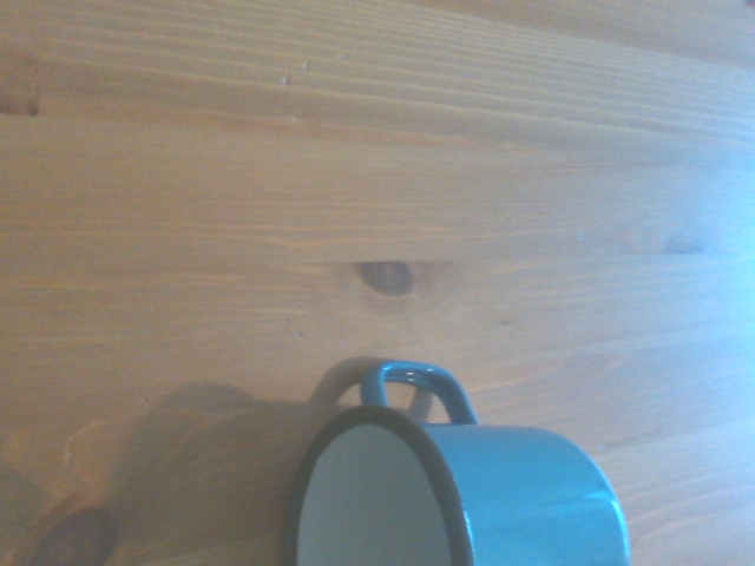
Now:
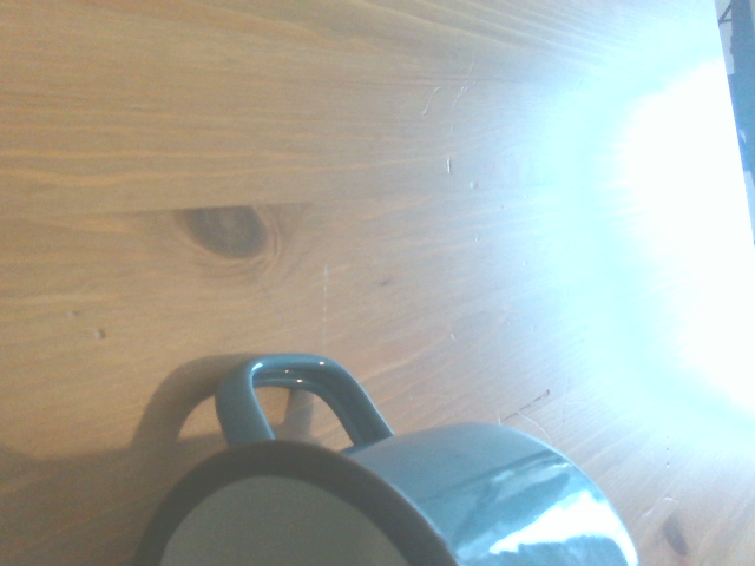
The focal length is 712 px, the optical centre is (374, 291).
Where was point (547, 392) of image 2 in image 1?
[658, 430]
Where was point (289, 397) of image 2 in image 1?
[415, 393]
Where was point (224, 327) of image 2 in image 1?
[376, 339]
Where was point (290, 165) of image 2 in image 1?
[439, 234]
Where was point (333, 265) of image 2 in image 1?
[462, 306]
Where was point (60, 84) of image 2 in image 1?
[296, 186]
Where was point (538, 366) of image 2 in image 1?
[651, 407]
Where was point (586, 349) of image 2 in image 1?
[713, 401]
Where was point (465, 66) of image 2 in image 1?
[611, 155]
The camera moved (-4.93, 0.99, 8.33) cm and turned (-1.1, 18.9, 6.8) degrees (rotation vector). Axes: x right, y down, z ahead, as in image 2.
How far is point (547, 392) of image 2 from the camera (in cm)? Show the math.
Same point in image 1: (658, 430)
Lens distortion: small
With the camera's turn undone = (658, 430) rotated by (1.1, -18.9, -6.8) degrees = (422, 388)
Disparity in x = 422 − 547 = -125 px
Pixels from centre = 422 − 374 = 48 px
Depth = (focal length × move right − pixels from centre × move ahead) ÷ disparity = (712 × (-4.93) − 48 × 8.33) ÷ (-125) = (-3510.16 − 399.84) ÷ (-125) = -3910 ÷ (-125) = 31.3 cm
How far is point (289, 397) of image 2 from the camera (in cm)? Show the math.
Same point in image 1: (415, 393)
Lens distortion: small
With the camera's turn undone = (415, 393) rotated by (1.1, -18.9, -6.8) degrees = (188, 391)
Disparity in x = 188 − 289 = -101 px
Pixels from centre = 188 − 374 = -186 px
Depth = (focal length × move right − pixels from centre × move ahead) ÷ disparity = (712 × (-4.93) − (-186) × 8.33) ÷ (-101) = (-3510.16 − (-1549.38)) ÷ (-101) = -1960.78 ÷ (-101) = 19.4 cm
